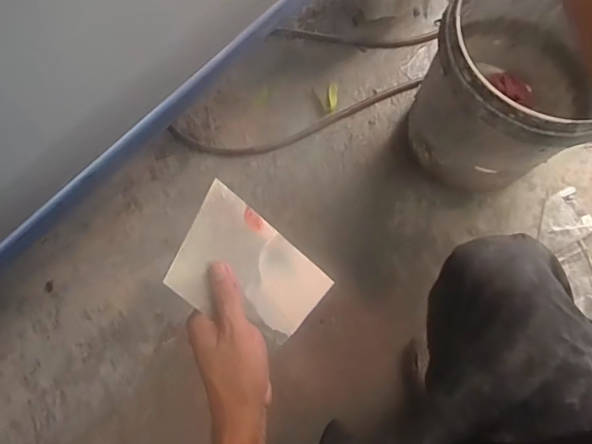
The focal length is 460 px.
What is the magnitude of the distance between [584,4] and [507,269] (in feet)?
0.886

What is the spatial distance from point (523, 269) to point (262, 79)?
706 mm

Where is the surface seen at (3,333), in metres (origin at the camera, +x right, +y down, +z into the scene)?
(-0.528, 0.200, 0.830)

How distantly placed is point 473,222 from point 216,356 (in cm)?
69.5

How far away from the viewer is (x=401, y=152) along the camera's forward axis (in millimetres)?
936

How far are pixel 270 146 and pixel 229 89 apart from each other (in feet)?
0.530

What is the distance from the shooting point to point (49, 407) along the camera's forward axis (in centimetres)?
78.4

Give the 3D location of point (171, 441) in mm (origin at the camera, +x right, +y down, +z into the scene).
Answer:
(-207, 363, 762)

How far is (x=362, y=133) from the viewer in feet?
3.095

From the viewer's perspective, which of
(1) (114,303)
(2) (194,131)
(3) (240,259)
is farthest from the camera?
(2) (194,131)

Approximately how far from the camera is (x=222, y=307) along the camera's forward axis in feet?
1.188

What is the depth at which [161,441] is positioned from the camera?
2.497 feet

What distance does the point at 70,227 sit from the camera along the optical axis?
0.862 meters

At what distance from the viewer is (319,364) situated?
0.798 m

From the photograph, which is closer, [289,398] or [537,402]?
[537,402]

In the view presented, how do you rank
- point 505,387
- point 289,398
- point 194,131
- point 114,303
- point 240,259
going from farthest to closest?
point 194,131, point 114,303, point 289,398, point 505,387, point 240,259

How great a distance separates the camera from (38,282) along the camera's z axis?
2.783ft

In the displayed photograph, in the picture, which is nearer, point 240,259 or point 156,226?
point 240,259

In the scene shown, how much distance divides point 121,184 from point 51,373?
36.5 centimetres

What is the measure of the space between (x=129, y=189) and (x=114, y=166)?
1.330 feet

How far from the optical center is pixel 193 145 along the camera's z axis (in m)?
0.935

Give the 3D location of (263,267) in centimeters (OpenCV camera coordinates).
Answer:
(-2.9, 4.1, 41.0)

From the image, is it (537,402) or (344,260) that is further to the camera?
(344,260)
